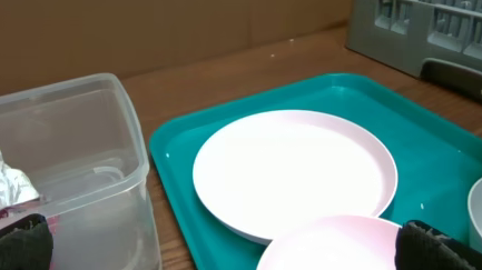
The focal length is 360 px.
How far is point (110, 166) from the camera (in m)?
0.39
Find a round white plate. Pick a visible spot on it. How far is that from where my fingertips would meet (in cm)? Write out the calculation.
Where the fingertips would meet: pixel (222, 235), depth ~ 9.5 cm
Round white plate: pixel (293, 167), depth ~ 36.0 cm
Forward = object depth - fingertip depth = 36.0 - 9.5 = 26.5 cm
Right of the fingertips ~ 6.8 cm
Down from the fingertips ~ 2.5 cm
Straight-line distance = sqrt(forward**2 + right**2 + down**2) = sqrt(26.5**2 + 6.8**2 + 2.5**2) = 27.5 cm
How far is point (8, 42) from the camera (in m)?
0.53
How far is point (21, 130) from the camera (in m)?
0.35
